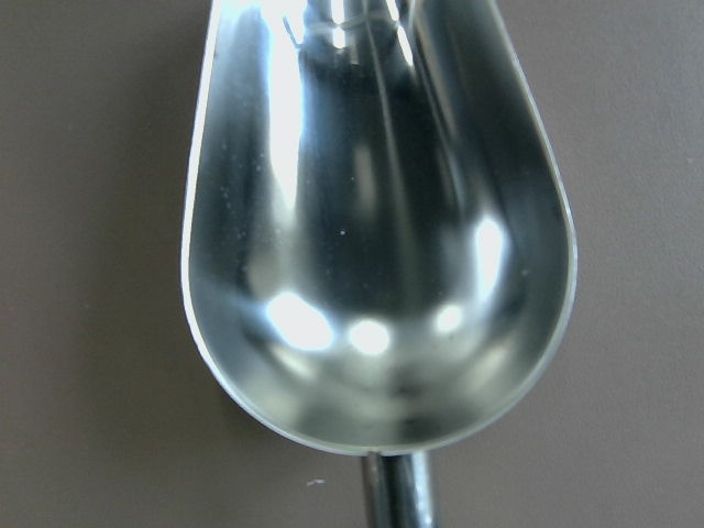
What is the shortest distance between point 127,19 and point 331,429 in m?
0.150

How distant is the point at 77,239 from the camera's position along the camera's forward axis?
0.565 ft

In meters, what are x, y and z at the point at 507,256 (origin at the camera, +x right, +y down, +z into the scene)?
(0.050, -0.002, 0.163)

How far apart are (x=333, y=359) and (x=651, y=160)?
120 mm

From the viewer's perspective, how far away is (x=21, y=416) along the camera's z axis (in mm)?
176

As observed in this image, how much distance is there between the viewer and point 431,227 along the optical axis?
164 mm

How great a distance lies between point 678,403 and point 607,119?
9.5 centimetres

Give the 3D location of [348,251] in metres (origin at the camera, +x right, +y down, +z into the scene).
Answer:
(-0.002, -0.004, 0.164)

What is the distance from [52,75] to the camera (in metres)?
0.170

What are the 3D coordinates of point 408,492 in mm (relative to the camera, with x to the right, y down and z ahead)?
(18, 76, 168)

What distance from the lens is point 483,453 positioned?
170 millimetres

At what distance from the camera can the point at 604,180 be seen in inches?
6.45

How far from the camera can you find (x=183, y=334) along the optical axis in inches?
6.78

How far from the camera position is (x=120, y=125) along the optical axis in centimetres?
17.0

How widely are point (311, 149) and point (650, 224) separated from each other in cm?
11.2

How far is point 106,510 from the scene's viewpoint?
0.176m

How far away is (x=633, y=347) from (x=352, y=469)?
101 millimetres

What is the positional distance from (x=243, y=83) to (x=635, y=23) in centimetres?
12.5
